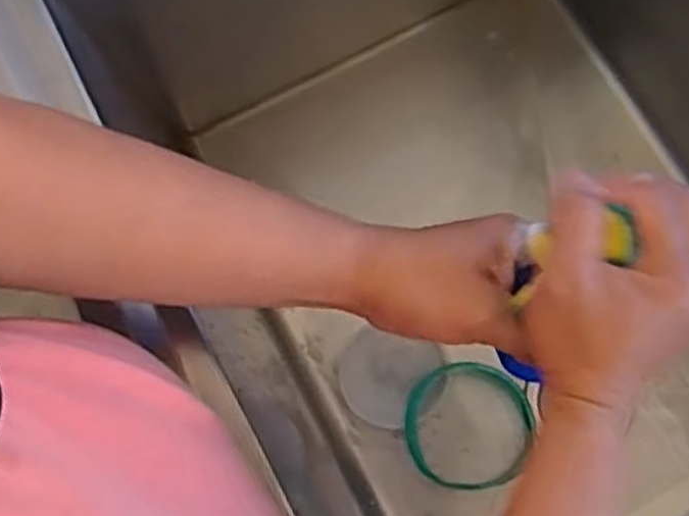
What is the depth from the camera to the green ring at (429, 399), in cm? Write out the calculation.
Edges: (400, 426), (535, 426)
True size across the line of sight ≈ 13.3 cm
Size in pixels = 535 - 400 = 135 px
Focal length ≈ 820 px
Distance = focal length · true size / size in pixels = 820 · 13.3 / 135 = 80.8 cm
